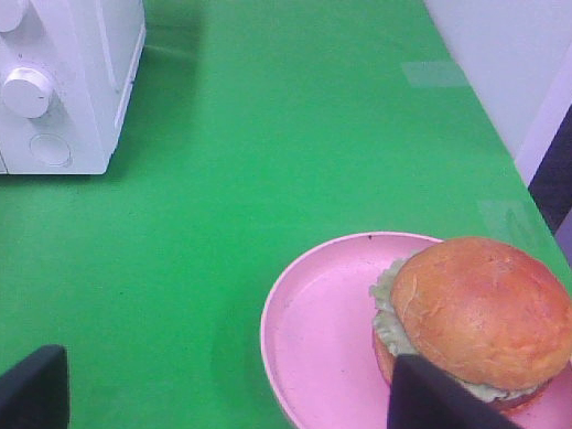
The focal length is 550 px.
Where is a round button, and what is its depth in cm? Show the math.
Pixel: (50, 148)
Opposite edges: (31, 149), (69, 149)
Apparent size = 69 - 31 = 38 px
Physical size ≈ 3.4 cm
Distance from the camera = focal length × physical size / apparent size = 550 × 3.4 / 38 = 49.2 cm
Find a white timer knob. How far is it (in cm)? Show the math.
Pixel: (28, 88)
Opposite edges: (16, 114), (38, 71)
Apparent size = √((38 - 16)² + (114 - 71)²) = 48 px
Physical size ≈ 3.9 cm
Distance from the camera = focal length × physical size / apparent size = 550 × 3.9 / 48 = 44.7 cm
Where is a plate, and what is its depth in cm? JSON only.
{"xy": [331, 390], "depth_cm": 38.4}
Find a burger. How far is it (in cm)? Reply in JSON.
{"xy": [471, 303], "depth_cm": 32.2}
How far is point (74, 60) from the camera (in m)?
0.431
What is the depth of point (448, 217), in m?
0.506
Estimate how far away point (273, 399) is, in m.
0.383
